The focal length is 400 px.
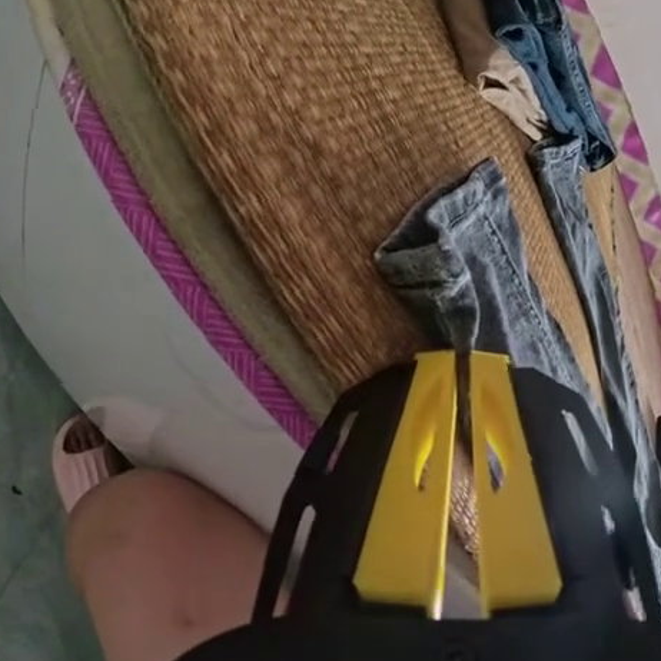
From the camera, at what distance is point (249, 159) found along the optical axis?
0.25 m

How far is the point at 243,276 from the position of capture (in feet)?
0.84

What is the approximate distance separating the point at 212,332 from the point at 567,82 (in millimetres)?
808

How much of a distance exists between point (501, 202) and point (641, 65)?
276.2cm

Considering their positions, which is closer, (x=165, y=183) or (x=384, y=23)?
(x=165, y=183)

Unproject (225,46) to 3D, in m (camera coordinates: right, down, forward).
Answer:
(-0.089, -0.196, 0.252)

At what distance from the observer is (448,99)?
502 millimetres

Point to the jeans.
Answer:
[492,281]

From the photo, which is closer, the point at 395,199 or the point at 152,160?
the point at 152,160

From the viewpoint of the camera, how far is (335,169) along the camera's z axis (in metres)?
0.31

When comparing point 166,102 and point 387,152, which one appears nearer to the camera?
point 166,102

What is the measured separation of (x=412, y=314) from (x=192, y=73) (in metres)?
0.24

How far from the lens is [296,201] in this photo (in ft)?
0.91

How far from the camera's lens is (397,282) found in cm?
31.3

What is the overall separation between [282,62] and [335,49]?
92mm

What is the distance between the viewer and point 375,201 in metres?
0.34

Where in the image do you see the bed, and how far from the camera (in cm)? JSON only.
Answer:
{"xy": [249, 23], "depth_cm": 27.3}

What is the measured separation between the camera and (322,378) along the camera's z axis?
0.885 feet

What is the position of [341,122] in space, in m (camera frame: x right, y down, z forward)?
(0.000, -0.180, 0.333)
